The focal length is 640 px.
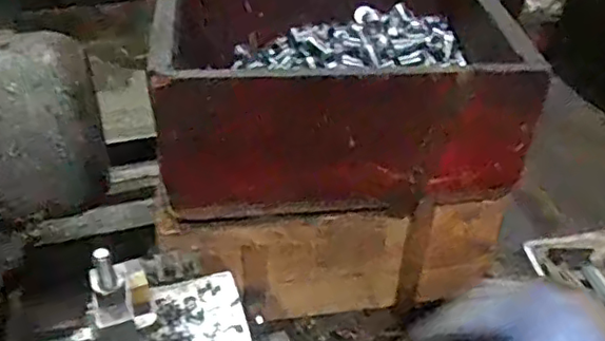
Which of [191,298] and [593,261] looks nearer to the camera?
[191,298]

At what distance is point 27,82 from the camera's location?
600 millimetres

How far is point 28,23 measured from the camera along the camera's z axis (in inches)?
48.48

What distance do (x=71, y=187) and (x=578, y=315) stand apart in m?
0.496

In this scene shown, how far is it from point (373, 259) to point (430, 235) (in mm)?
67

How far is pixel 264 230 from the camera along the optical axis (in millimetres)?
639

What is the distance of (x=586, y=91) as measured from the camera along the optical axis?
257.3 centimetres

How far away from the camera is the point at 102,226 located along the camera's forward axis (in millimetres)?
890

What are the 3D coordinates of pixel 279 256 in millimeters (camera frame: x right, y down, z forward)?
(-23, 87, 661)

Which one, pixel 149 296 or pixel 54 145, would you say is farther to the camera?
pixel 54 145

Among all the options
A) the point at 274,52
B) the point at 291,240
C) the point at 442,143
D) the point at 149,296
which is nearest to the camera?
the point at 149,296

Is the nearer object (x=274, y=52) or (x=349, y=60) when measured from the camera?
(x=349, y=60)

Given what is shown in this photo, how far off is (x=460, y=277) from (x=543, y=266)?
12.5cm

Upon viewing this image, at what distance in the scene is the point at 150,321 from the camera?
0.473 metres

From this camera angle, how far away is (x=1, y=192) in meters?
0.617

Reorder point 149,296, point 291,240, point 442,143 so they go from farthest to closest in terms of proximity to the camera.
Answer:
1. point 291,240
2. point 442,143
3. point 149,296

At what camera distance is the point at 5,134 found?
23.58 inches

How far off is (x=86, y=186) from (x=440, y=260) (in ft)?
1.251

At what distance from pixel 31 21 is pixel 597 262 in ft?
3.486

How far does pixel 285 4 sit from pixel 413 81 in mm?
256

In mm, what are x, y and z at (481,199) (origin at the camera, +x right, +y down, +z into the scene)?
(183, 29, 649)

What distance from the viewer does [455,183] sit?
2.050 feet

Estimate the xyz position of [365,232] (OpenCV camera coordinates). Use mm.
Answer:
(65, 64, 660)
